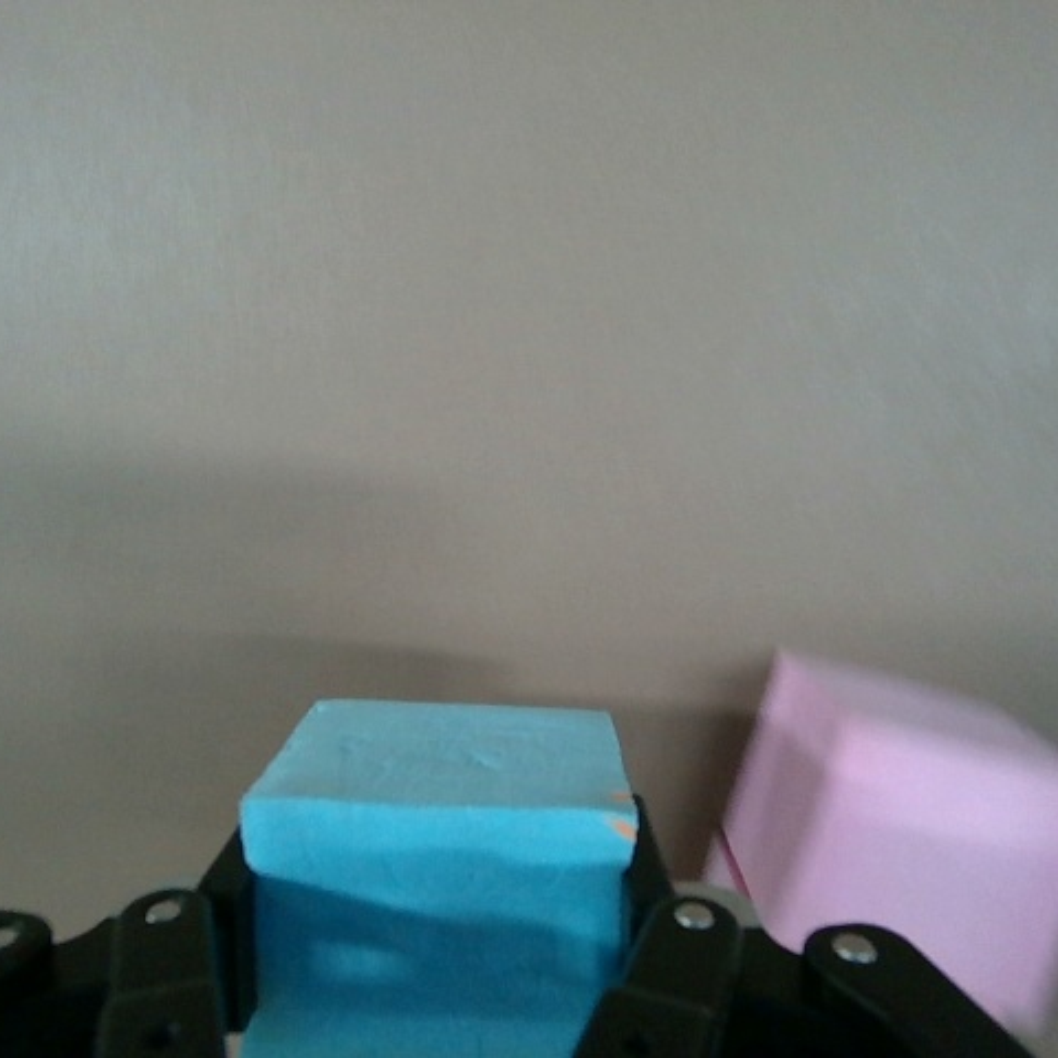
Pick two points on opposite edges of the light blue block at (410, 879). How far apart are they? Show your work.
Real size: about 5.2 cm
Opposite edges: (258, 879), (620, 879)
Size in pixels = 620 - 258 = 362 px
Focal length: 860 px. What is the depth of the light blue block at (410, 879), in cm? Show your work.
Depth = focal length * real size / size in pixels = 860 * 5.2 / 362 = 12.4 cm
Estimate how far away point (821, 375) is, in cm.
23.7
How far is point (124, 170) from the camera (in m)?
0.245
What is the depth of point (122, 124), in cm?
24.3
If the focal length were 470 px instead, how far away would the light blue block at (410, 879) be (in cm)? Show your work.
Depth = focal length * real size / size in pixels = 470 * 5.2 / 362 = 6.8 cm
